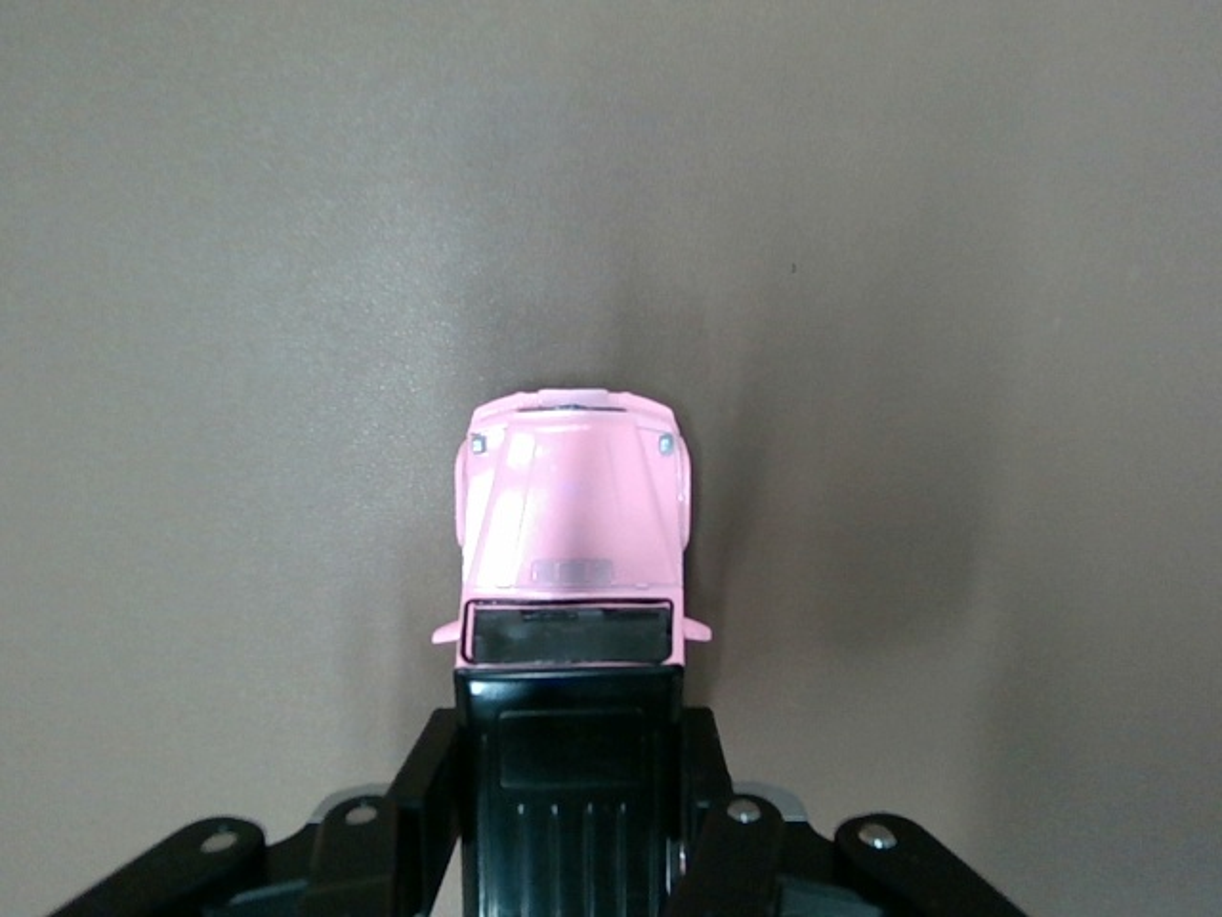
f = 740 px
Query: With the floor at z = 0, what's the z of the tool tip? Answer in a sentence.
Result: The drop is 2.3 centimetres.
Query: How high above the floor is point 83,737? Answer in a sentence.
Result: Its height is 0.0 centimetres.
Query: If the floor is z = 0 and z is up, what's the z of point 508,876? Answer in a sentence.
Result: It's 5.1 centimetres up.
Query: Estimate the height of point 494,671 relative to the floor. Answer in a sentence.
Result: Its height is 4.7 centimetres.
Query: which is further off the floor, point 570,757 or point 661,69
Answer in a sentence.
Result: It's point 570,757.
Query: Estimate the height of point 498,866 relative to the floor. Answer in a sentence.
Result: Its height is 5.1 centimetres.
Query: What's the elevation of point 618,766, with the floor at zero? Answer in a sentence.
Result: It's 5.1 centimetres up.
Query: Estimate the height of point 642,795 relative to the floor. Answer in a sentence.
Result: It's 5.1 centimetres up.
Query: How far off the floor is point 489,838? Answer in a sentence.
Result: It's 5.1 centimetres up.
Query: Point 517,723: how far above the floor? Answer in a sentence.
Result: Its height is 4.9 centimetres.
